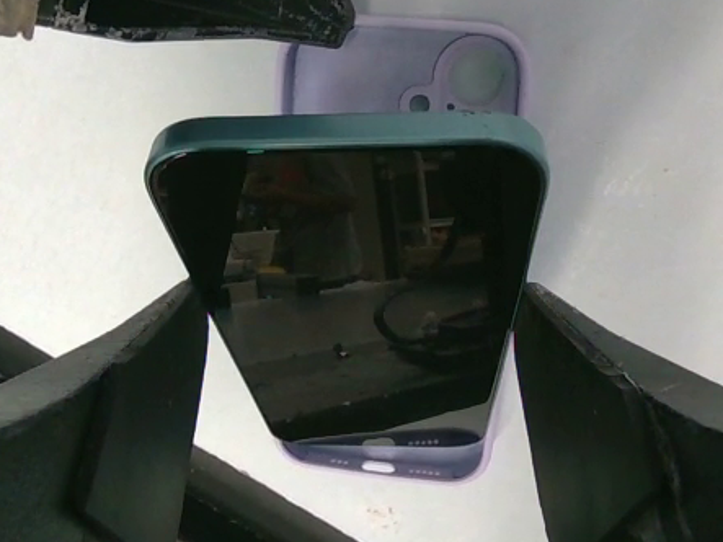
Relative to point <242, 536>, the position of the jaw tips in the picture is higher.
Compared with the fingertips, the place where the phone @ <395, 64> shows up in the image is higher.
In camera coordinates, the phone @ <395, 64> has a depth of 19.5 centimeters.
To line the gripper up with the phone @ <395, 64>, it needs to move 1.0 centimeters right.
